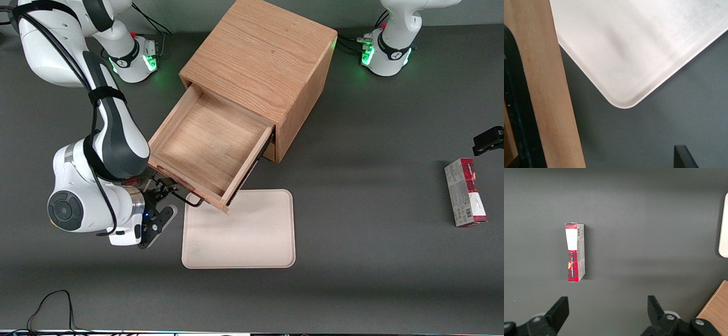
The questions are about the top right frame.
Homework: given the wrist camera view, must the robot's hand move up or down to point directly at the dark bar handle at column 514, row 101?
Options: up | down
up
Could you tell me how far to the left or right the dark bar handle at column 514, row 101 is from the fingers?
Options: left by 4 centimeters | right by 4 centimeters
left by 4 centimeters
